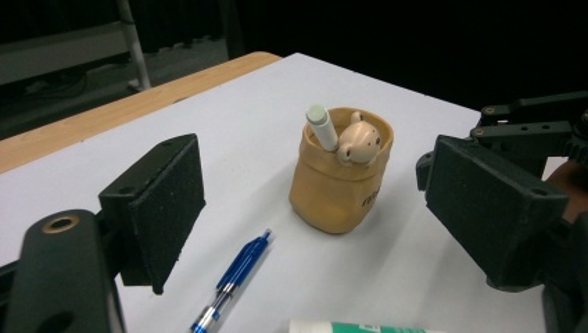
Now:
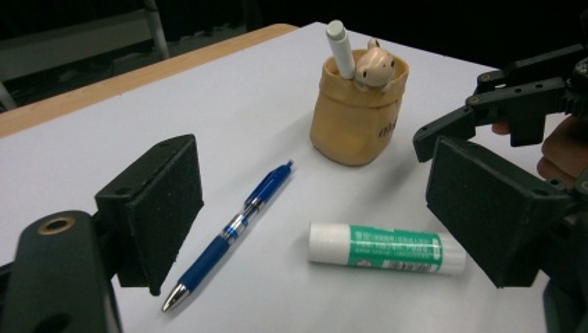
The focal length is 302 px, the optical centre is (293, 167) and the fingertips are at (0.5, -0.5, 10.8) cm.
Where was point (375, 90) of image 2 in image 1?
[359, 165]
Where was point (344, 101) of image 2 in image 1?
[326, 173]
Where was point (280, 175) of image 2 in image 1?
[257, 250]
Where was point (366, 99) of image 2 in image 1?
[350, 172]
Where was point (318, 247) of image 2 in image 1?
out of view
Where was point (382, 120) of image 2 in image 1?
[365, 190]
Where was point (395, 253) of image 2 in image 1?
out of view
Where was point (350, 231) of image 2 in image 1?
[332, 330]
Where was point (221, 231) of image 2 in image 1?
[188, 329]
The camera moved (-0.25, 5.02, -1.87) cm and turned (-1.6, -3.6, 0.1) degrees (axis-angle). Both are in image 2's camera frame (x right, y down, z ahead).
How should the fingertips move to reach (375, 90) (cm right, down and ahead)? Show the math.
Same point in image 1: (359, 165)
Lens distortion: small
Corrected for the turn = (359, 165) rotated by (1.6, 3.6, -0.1) degrees = (379, 156)
Shift in y = 156 - 90 = 66 px
Pixels from centre = 156 - 167 = -11 px
Depth = (focal length · move down - pixels from centre · move ahead) / shift = (302 · 5.02 - (-11) · (-1.87)) / 66 = (1516.04 - 20.57) / 66 = 1495.47 / 66 = 22.7 cm
Right of the camera = (x - centre x) · depth / focal length = (375 - 293) · 22.7 / 302 = 6.2 cm
Down from the camera = (y - centre y) · depth / focal length = (90 - 167) · 22.7 / 302 = -5.8 cm
From the fingertips = (right, down, depth) - fingertips = (6.2, -5.8, 22.7) - (0.5, -0.5, 10.8) = (5.7, -5.3, 11.9) cm
Would closing now pinch that exact spot? no
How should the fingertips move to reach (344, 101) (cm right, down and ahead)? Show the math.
Same point in image 1: (326, 173)
Lens distortion: small
Corrected for the turn = (326, 173) rotated by (1.6, 3.6, -0.1) degrees = (345, 165)
Shift in y = 165 - 101 = 64 px
Pixels from centre = 165 - 167 = -2 px
Depth = (focal length · move down - pixels from centre · move ahead) / shift = (302 · 5.02 - (-2) · (-1.87)) / 64 = (1516.04 - 3.74) / 64 = 1512.3 / 64 = 23.6 cm
Right of the camera = (x - centre x) · depth / focal length = (344 - 293) · 23.6 / 302 = 4.0 cm
Down from the camera = (y - centre y) · depth / focal length = (101 - 167) · 23.6 / 302 = -5.2 cm
From the fingertips = (right, down, depth) - fingertips = (4.0, -5.2, 23.6) - (0.5, -0.5, 10.8) = (3.5, -4.7, 12.8) cm
Would closing now pinch that exact spot? no
